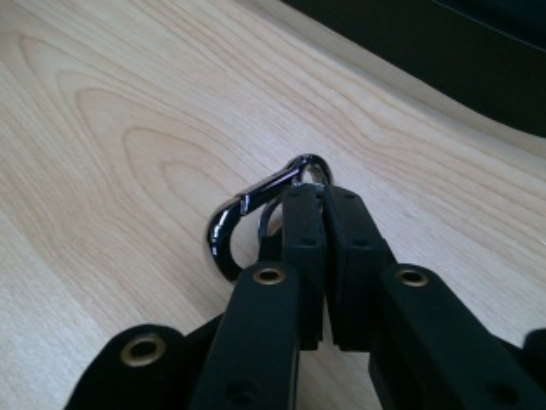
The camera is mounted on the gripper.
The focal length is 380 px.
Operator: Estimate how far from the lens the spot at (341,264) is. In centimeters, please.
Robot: 7.5 centimeters.
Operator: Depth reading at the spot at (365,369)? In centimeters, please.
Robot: 9.2 centimeters.
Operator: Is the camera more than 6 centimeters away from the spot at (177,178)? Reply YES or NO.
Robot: YES.
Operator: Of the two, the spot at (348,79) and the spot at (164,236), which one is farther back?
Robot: The spot at (348,79).
